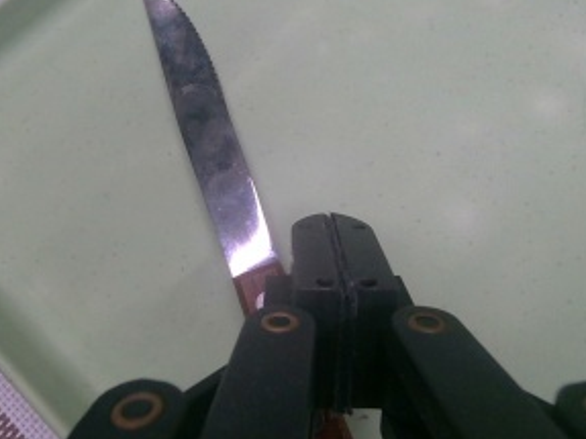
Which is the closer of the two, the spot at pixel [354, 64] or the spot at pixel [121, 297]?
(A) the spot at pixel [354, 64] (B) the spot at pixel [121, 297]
(B)
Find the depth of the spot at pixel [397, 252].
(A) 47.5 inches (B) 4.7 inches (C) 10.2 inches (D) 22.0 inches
(B)
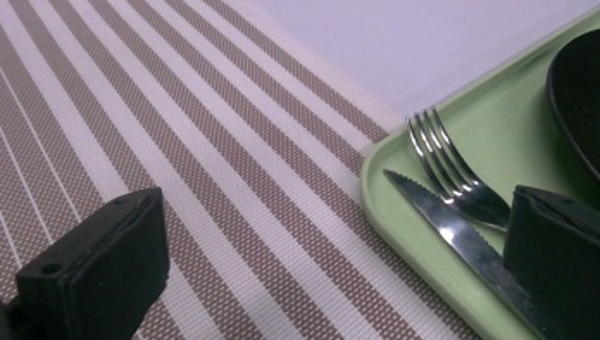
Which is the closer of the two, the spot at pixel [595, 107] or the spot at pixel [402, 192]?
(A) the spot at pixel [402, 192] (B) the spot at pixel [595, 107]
(A)
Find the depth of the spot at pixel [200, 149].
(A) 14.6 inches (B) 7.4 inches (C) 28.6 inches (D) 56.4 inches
(B)
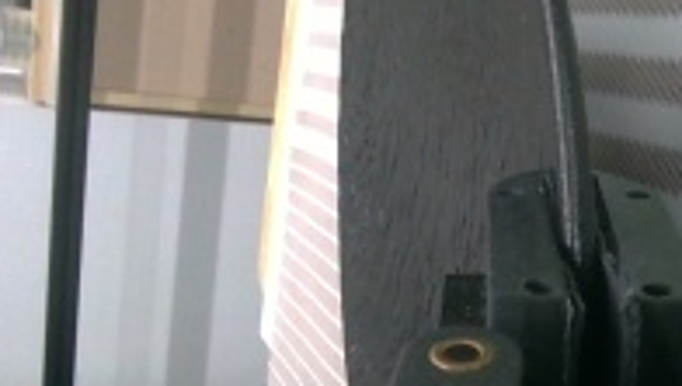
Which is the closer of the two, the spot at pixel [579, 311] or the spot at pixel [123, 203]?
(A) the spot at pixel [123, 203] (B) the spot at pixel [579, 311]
(B)
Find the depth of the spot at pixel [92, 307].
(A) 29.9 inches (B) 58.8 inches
(B)
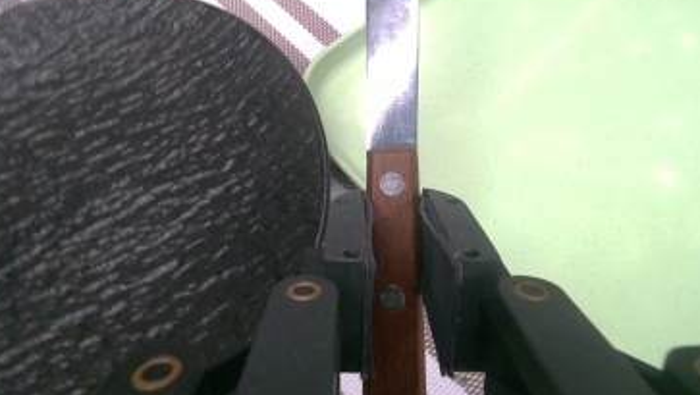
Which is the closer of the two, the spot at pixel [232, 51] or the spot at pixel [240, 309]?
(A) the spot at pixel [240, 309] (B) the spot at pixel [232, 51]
(A)
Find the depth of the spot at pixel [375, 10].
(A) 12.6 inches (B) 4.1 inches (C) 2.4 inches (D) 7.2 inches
(B)
